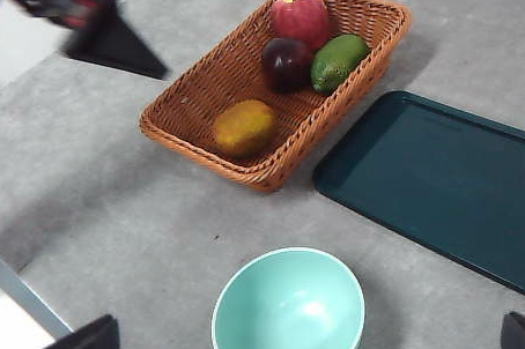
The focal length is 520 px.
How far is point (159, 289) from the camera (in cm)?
49.8
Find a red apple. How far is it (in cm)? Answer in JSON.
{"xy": [301, 14], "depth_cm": 60.3}
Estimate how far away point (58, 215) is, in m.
0.58
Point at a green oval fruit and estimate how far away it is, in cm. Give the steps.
Location: (338, 61)
Edges: (312, 85), (360, 37)
Span in the image = √((360 - 312)² + (85 - 37)²) = 68 px
Real span ≈ 7.3 cm
Depth = focal length × real span / span in the image = 520 × 7.3 / 68 = 55.8 cm
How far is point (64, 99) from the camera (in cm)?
71.5
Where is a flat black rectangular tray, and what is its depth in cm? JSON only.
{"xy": [474, 193], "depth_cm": 49.0}
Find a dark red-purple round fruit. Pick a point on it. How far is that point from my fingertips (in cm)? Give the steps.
Where the fingertips would meet: at (314, 330), depth ≈ 12.3 cm
Dark red-purple round fruit: at (287, 61), depth ≈ 57.5 cm
Forward = object depth - fingertip depth = 57.5 - 12.3 = 45.2 cm
Right of the fingertips ≈ -2.6 cm
Down from the fingertips ≈ -18.8 cm
Total distance = √(forward² + right² + down²) = √(45.2² + (-2.6)² + (-18.8)²) = 49.0 cm
